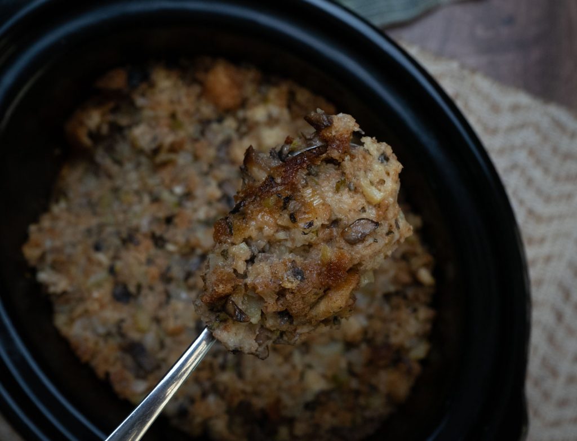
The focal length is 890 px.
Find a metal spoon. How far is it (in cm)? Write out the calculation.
Position in the image: (163, 391)
Edges: (121, 440), (211, 333)
Size in the image = sqrt((211 - 121)^2 + (440 - 333)^2) = 140 px
True size: about 5.5 cm
Distance = focal length * true size / size in the image = 890 * 5.5 / 140 = 35.0 cm
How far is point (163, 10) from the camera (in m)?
0.423
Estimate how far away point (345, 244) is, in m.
0.340
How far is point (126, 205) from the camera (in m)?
0.455
